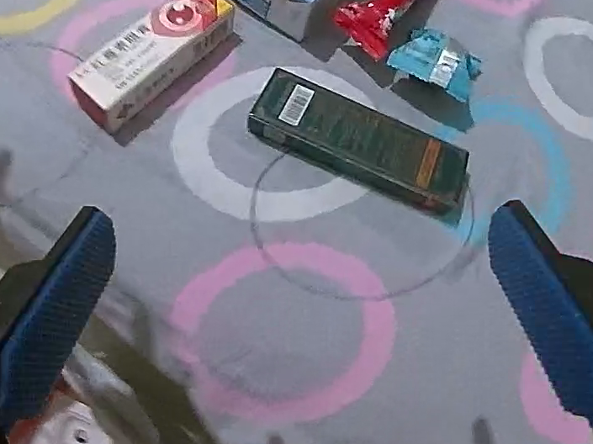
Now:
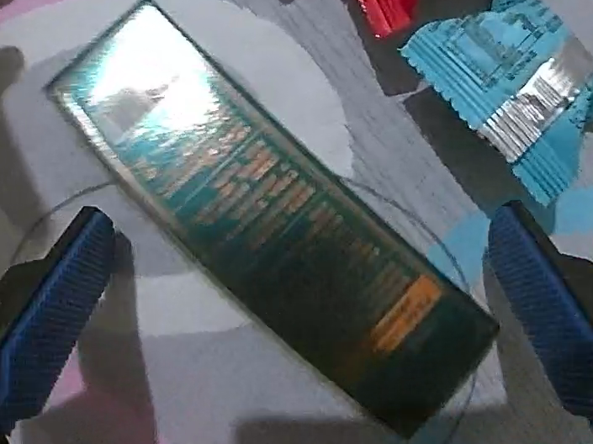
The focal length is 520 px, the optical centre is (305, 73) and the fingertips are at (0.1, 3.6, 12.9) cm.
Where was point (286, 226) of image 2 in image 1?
[374, 135]
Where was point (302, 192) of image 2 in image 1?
[374, 122]
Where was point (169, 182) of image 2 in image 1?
[324, 132]
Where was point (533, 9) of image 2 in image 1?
[432, 33]
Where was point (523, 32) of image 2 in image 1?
[432, 41]
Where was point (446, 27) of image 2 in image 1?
[401, 49]
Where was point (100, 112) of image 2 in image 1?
[282, 116]
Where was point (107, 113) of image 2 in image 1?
[286, 115]
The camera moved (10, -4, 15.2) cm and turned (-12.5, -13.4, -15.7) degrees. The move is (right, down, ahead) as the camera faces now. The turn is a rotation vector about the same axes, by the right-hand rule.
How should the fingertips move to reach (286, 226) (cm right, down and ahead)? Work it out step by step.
Match in image 1: (374, 135)
Lens distortion: small
With the camera's turn undone = (374, 135) rotated by (12.5, 13.4, 15.7) degrees = (497, 57)
Shift in x = 497 - 286 = 211 px
Pixels from centre = 497 - 305 = 192 px
Depth = (focal length * move right - pixels from centre * move ahead) / shift = (520 * 10 - 192 * 15.2) / 211 = (5200 - 2918.4) / 211 = 2281.6 / 211 = 10.8 cm
Right of the camera = (x - centre x) * depth / focal length = (286 - 305) * 10.8 / 520 = -0.4 cm
Down from the camera = (y - centre y) * depth / focal length = (226 - 73) * 10.8 / 520 = 3.2 cm
Offset = (right, down, depth) - fingertips = (-0.4, 3.2, 10.8) - (0.1, 3.6, 12.9) = (-0.5, -0.4, -2.1) cm
Between the fingers? yes
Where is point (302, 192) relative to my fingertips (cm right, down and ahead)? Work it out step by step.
Match in image 1: (374, 122)
Lens distortion: small
With the camera's turn undone = (374, 122) rotated by (12.5, 13.4, 15.7) degrees = (502, 44)
Shift in x = 502 - 302 = 200 px
Pixels from centre = 502 - 305 = 197 px
Depth = (focal length * move right - pixels from centre * move ahead) / shift = (520 * 10 - 197 * 15.2) / 200 = (5200 - 2994.4) / 200 = 2205.6 / 200 = 11.0 cm
Right of the camera = (x - centre x) * depth / focal length = (302 - 305) * 11.0 / 520 = -0.1 cm
Down from the camera = (y - centre y) * depth / focal length = (192 - 73) * 11.0 / 520 = 2.5 cm
Offset = (right, down, depth) - fingertips = (-0.1, 2.5, 11.0) - (0.1, 3.6, 12.9) = (-0.2, -1.1, -1.9) cm
Between the fingers? maybe
